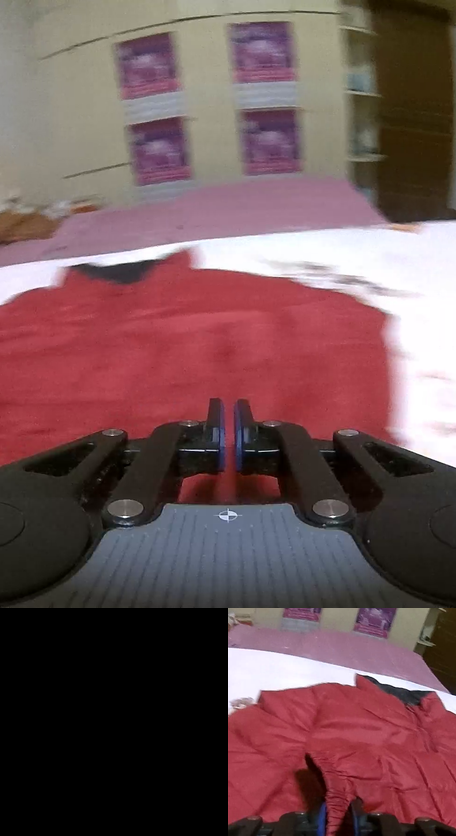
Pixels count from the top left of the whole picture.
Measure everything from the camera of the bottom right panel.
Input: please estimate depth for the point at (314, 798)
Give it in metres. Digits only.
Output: 0.190
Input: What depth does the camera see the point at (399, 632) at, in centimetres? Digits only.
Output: 229.2
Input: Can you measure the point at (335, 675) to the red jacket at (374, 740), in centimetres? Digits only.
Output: 21.3
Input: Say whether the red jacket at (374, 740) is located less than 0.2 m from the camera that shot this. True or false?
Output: false
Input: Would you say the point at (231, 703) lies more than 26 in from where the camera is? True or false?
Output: false
